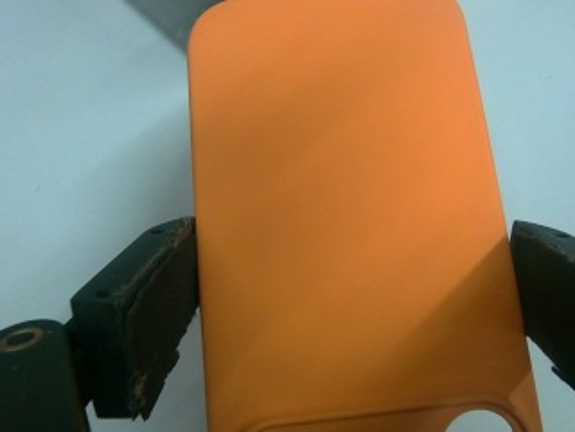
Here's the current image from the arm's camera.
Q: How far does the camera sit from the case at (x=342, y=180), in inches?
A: Approx. 3 inches.
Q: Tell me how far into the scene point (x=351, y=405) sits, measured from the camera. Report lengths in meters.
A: Approx. 0.08 meters.
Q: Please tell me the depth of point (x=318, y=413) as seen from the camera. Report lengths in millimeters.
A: Approx. 77 millimeters.
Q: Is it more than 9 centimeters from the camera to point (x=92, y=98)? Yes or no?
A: Yes.
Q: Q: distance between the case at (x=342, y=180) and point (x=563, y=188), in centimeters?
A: Approx. 14 centimeters.
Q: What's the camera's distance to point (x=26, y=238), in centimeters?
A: Approx. 16 centimeters.
